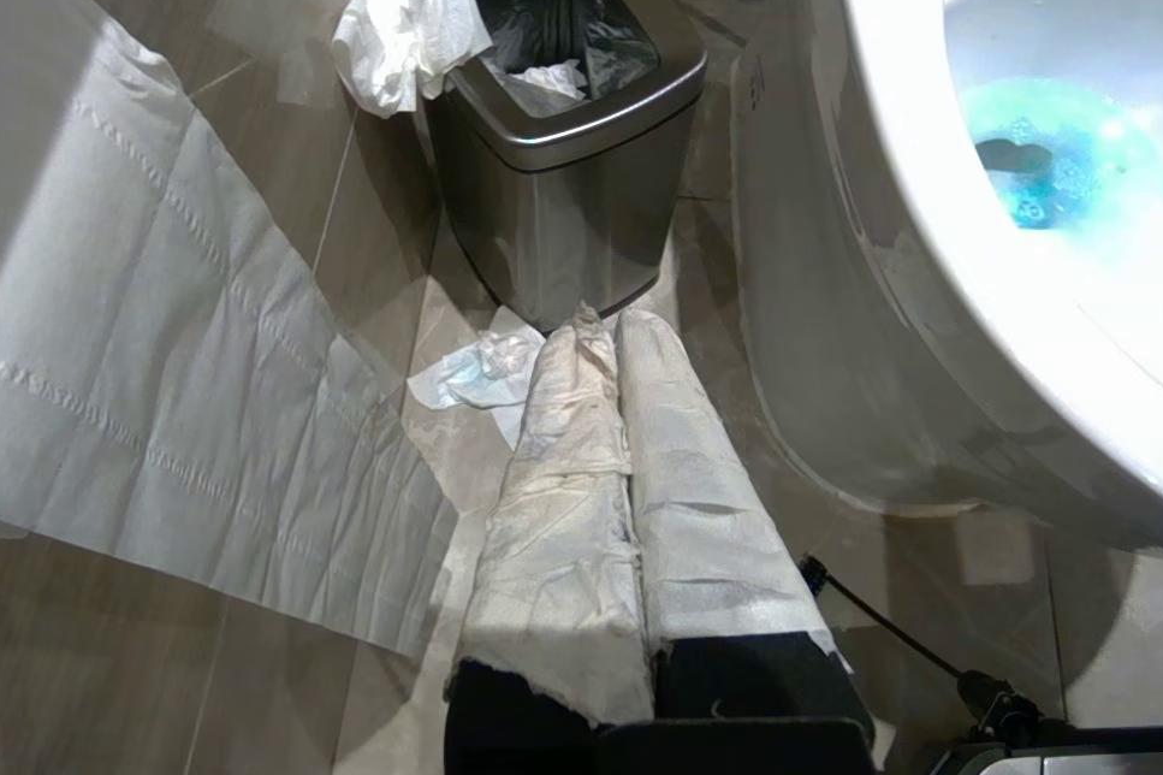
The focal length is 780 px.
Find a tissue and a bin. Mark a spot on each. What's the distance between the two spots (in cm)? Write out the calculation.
Tissue: at (408, 29), depth ≈ 57.2 cm
Bin: at (558, 167), depth ≈ 57.2 cm
Gap across the image ≈ 15.1 cm
Depth gap = 57.2 − 57.2 = 0.0 cm
Straight-line distance = √(gap across the image² + depth gap²) = √(15.1² + 0.0²) = 15.1 cm
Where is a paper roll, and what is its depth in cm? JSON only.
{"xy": [60, 366], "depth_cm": 15.3}
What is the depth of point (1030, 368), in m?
0.326
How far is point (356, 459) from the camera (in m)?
0.346
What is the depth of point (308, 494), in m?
0.296
